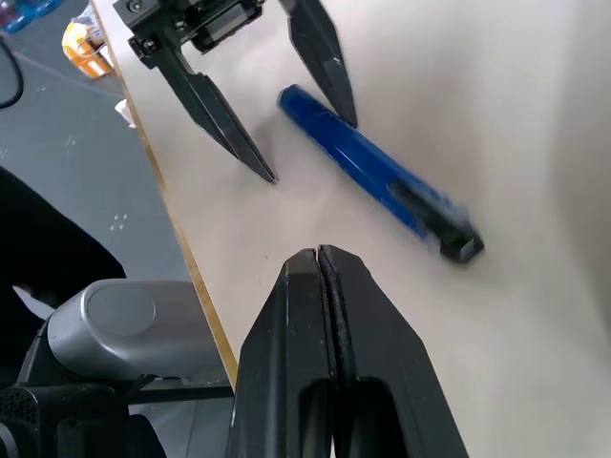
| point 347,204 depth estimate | 164 mm. |
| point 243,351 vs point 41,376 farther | Point 41,376. |
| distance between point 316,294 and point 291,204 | 104 mm. |
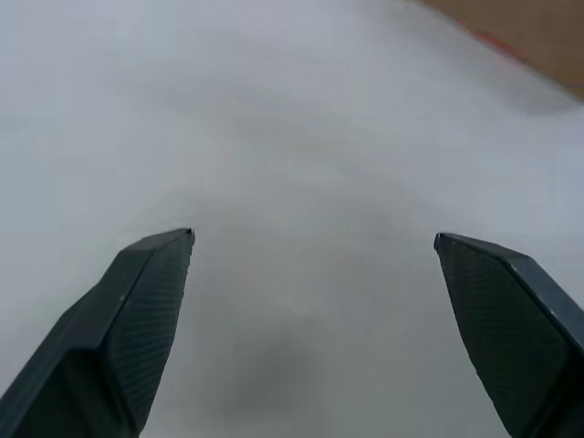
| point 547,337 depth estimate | 61 mm. |
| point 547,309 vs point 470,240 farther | Point 470,240. |
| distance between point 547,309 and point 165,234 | 81 mm. |
